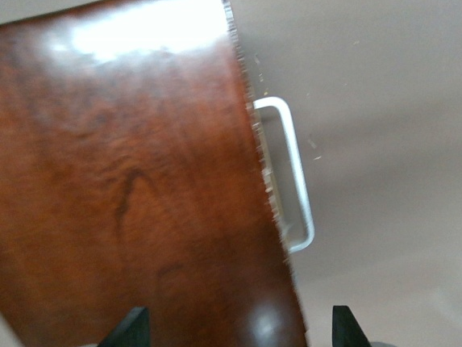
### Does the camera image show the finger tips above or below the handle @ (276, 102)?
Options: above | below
below

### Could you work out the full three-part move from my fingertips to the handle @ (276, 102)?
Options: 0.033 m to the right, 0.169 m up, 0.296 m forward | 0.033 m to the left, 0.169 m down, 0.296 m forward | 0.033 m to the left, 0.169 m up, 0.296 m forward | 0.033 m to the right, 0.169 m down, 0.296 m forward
0.033 m to the right, 0.169 m up, 0.296 m forward

